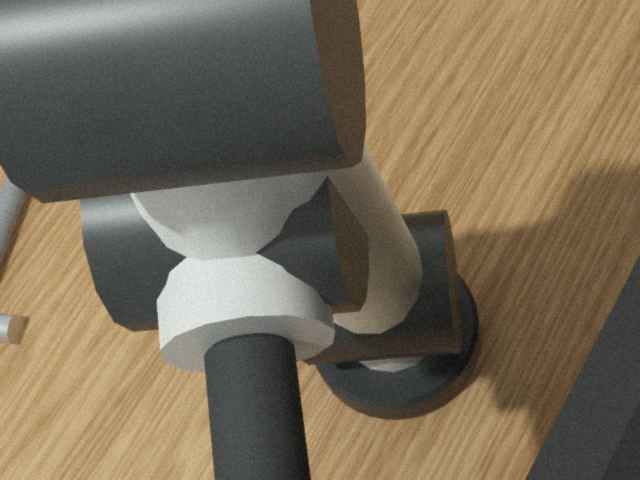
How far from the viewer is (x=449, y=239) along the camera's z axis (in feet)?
2.596

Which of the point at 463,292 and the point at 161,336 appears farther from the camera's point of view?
the point at 463,292

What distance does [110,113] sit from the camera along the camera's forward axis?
339 mm

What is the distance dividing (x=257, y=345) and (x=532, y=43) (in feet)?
2.048

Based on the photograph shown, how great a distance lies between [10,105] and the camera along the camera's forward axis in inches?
13.51

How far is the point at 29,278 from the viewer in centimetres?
100.2

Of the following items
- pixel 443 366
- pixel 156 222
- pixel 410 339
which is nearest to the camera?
pixel 156 222

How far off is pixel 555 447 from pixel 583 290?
569 mm

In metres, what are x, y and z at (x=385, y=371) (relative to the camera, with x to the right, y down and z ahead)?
(0.052, 0.105, 0.840)

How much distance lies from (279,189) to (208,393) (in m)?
0.107

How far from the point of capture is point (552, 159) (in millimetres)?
939

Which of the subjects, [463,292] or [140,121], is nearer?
[140,121]

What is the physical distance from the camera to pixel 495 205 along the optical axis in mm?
929

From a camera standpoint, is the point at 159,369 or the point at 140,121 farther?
the point at 159,369

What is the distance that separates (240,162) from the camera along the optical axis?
35.7 cm

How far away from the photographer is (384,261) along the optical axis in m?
0.616

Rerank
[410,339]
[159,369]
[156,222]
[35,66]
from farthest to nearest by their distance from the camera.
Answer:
[159,369]
[410,339]
[156,222]
[35,66]

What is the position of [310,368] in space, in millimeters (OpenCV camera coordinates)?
(-8, 110, 894)

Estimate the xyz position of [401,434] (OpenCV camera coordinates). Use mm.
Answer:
(66, 157, 849)

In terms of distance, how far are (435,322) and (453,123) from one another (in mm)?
292

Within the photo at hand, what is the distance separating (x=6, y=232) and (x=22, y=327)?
0.100 m

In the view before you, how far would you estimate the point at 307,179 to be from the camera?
0.446m

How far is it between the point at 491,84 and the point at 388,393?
33.1 centimetres
